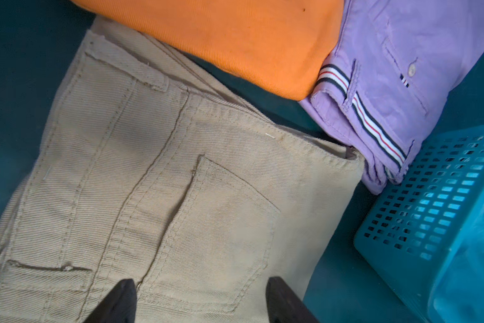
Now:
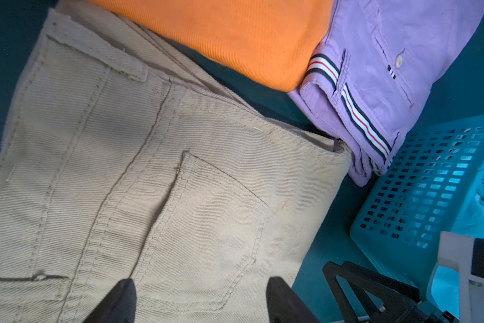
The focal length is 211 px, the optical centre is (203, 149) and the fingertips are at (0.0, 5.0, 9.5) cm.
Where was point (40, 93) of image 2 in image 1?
[77, 102]
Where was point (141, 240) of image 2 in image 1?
[158, 239]
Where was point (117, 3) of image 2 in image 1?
[143, 24]
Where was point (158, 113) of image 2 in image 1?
[176, 120]
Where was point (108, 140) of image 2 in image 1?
[132, 144]
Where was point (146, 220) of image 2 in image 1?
[163, 219]
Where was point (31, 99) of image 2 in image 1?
[69, 107]
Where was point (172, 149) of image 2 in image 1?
[188, 152]
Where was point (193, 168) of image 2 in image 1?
[208, 171]
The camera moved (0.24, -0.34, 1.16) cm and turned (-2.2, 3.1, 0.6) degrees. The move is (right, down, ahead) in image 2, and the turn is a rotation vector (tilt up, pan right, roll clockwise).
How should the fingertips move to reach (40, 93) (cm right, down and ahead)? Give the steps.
Match in image 1: (77, 102)
Lens distortion: small
With the camera's turn undone = (77, 102) rotated by (2.2, -3.1, -0.6) degrees = (59, 93)
Parallax in x = 59 - 40 = 19 px
Pixels from centre = 59 - 203 = -144 px
Depth = (focal length * move right - pixels from centre * move ahead) / parallax = (211 * 0.24 - (-144) * 1.16) / 19 = (50.64 - (-167.04)) / 19 = 217.68 / 19 = 11.5 cm
Right of the camera: about -8.9 cm
Down from the camera: about -2.9 cm
From the fingertips = (right, down, depth) - fingertips = (-8.9, -2.9, 11.5) - (0.0, 5.0, 9.5) = (-8.9, -7.9, 2.0) cm
Between the fingers? no
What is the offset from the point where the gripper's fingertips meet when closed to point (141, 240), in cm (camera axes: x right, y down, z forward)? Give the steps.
Match in image 1: (158, 239)
Lens distortion: small
With the camera's turn undone = (158, 239) rotated by (2.2, -3.1, -0.6) degrees = (148, 231)
Parallax in y = 231 - 240 = -9 px, too small to triangulate
Estimated depth: about 16.6 cm
Right of the camera: about -4.9 cm
Down from the camera: about 6.7 cm
From the fingertips = (right, down, depth) - fingertips = (-4.9, 6.7, 16.6) - (0.0, 5.0, 9.5) = (-4.9, 1.7, 7.1) cm
Between the fingers? no
